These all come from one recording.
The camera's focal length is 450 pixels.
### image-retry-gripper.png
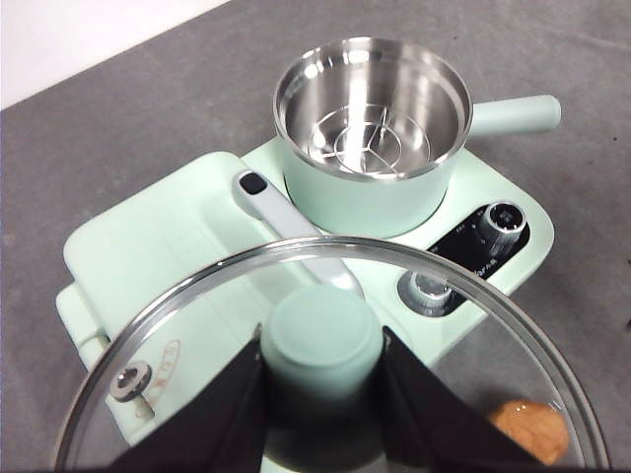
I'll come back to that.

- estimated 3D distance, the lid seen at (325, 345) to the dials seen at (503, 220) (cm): 30.8
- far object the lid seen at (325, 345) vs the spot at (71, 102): spot at (71, 102)
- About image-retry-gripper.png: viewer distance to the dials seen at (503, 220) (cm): 37.2
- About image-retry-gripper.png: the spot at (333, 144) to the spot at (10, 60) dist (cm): 42.7
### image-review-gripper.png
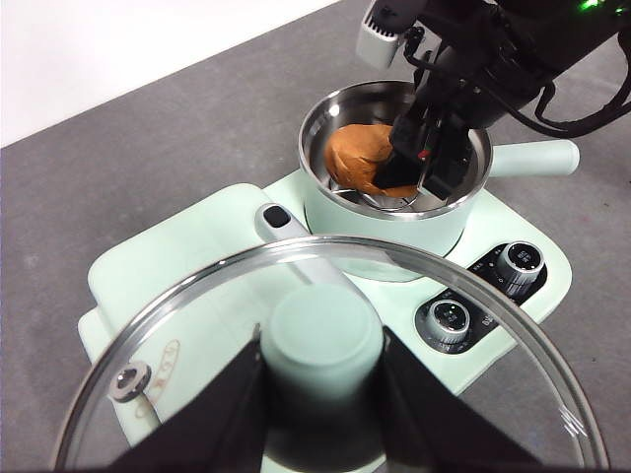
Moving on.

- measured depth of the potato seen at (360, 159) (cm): 37.5
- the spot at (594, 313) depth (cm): 42.5
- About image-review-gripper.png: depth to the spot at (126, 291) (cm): 35.2
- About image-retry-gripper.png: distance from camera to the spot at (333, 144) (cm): 41.6
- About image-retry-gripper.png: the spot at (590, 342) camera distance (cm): 39.1
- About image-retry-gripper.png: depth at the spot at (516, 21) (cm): 63.2
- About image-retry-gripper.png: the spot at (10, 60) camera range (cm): 54.1
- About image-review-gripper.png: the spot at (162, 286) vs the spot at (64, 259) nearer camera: spot at (162, 286)
